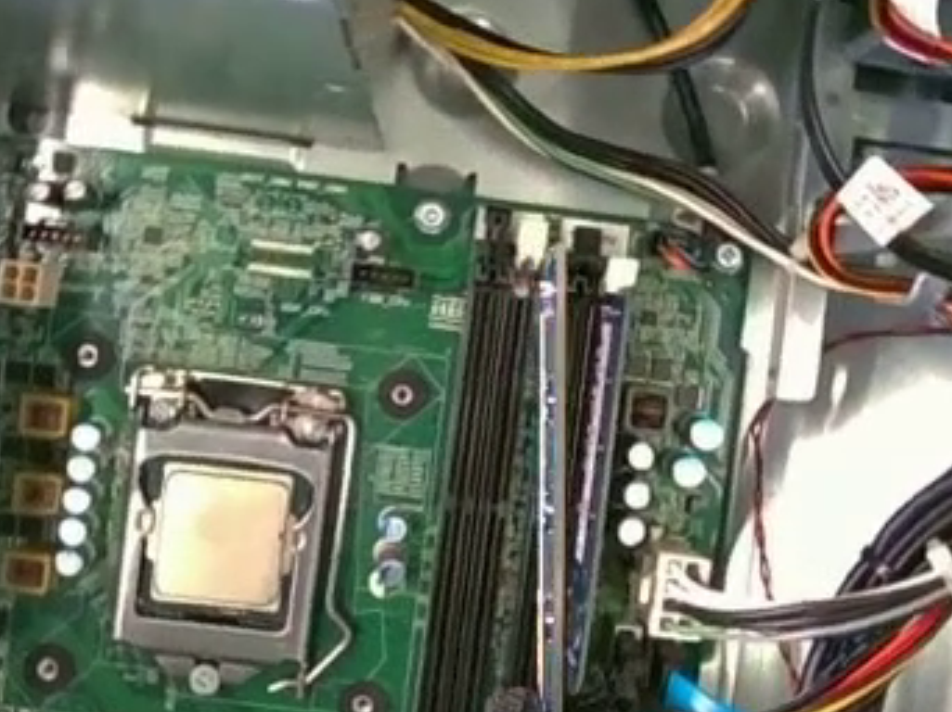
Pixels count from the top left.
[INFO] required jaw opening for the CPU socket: 4.8 centimetres
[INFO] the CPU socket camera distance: 25.7 centimetres
